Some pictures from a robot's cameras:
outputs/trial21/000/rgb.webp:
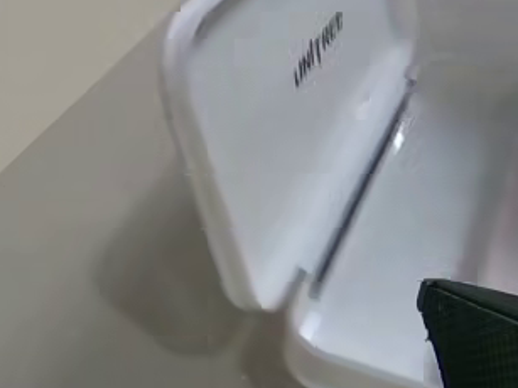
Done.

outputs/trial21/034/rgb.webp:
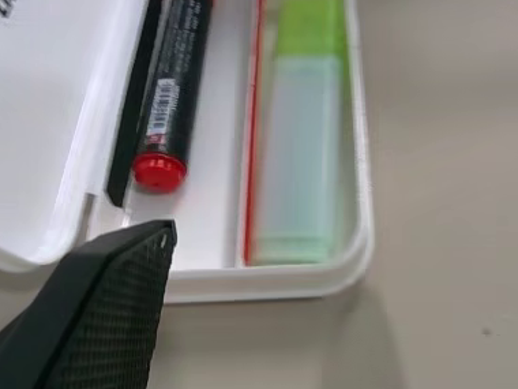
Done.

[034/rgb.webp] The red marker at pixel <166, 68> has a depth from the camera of 0.208m.
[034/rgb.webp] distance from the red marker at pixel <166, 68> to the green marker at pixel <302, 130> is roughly 0.059m
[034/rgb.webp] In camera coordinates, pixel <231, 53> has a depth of 0.220m.
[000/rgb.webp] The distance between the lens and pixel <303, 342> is 0.219m.
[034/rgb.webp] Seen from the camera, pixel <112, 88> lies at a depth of 0.206m.
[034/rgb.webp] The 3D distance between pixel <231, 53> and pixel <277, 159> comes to 0.062m.
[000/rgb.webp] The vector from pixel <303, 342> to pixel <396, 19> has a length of 0.187m.
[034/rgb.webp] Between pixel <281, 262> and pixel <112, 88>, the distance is 0.096m.
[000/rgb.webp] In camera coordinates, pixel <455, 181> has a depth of 0.291m.
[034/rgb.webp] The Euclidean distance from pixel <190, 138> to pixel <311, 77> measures 0.049m.
